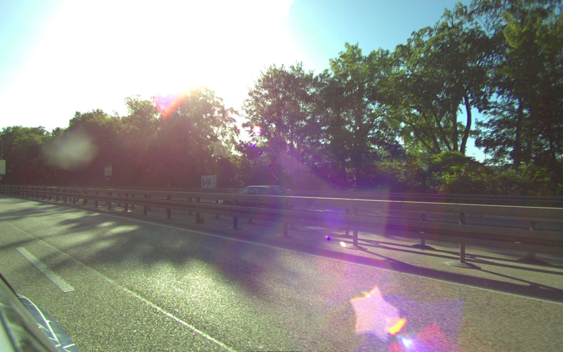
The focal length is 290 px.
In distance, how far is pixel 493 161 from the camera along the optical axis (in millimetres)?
20483

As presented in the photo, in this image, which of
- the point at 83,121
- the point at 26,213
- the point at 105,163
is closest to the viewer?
the point at 26,213

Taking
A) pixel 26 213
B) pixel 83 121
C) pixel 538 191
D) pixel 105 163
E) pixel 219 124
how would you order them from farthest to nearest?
pixel 83 121 > pixel 105 163 > pixel 219 124 > pixel 538 191 > pixel 26 213

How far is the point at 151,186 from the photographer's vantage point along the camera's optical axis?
42875 millimetres

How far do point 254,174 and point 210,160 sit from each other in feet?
36.5

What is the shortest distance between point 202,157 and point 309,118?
53.6 feet

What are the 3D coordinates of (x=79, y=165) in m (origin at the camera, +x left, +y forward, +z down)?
(35.86, 53.18, -1.61)

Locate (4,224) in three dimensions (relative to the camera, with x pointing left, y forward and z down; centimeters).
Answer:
(970, 1040, 172)

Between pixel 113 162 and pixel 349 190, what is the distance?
138 ft

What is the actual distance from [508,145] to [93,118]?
70123 millimetres

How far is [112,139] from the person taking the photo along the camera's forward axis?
162ft

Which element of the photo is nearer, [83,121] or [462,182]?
[462,182]

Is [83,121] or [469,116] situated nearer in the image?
[469,116]

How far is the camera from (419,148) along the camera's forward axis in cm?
2956

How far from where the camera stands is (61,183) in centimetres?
6996

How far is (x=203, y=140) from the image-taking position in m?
39.8

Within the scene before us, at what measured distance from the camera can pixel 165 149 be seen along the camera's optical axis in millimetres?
43908

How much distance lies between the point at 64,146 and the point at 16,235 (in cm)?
5825

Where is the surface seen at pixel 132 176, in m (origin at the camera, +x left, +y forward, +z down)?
(24.85, 50.18, 0.30)

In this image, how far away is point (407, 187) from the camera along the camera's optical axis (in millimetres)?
21335

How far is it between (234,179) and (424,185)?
88.6ft

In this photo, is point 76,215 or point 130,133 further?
point 130,133

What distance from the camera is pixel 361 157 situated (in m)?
26.0
